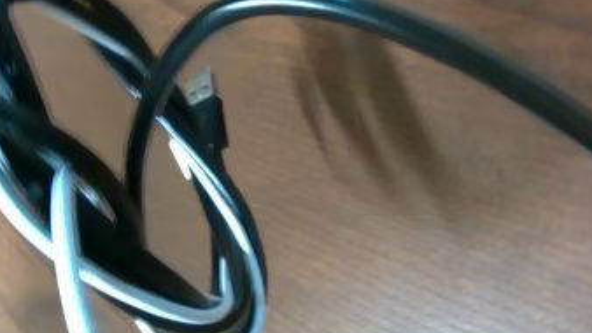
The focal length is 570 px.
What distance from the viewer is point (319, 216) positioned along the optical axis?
0.27 m

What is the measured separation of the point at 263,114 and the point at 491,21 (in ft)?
0.37

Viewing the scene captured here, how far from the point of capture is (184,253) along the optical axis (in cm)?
30.7

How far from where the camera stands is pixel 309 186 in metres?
0.27

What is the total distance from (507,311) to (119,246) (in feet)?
0.52

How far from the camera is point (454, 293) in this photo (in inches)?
8.92

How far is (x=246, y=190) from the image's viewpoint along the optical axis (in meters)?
0.29

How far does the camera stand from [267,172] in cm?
28.7

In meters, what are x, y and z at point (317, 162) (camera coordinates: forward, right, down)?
(0.272, 0.010, -0.002)

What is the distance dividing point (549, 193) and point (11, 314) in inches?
14.15

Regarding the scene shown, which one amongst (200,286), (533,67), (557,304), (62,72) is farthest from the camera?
(62,72)

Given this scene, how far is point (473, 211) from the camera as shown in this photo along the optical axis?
0.23 metres

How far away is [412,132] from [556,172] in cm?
5.8

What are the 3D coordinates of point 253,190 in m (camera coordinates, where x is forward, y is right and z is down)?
(0.290, -0.022, 0.012)

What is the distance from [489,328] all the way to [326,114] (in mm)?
118

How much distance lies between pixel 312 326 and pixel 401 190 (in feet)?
0.24

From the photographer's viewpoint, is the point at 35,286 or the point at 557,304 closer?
the point at 557,304

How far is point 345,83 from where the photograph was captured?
0.892 ft

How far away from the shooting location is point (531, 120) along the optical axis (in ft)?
0.74

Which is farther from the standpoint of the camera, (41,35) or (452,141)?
(41,35)

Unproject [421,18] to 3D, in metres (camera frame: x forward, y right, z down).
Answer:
(0.248, 0.051, -0.060)

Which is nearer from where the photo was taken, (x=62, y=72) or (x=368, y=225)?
(x=368, y=225)

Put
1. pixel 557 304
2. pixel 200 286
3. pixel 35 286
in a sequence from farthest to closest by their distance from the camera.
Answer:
1. pixel 35 286
2. pixel 200 286
3. pixel 557 304
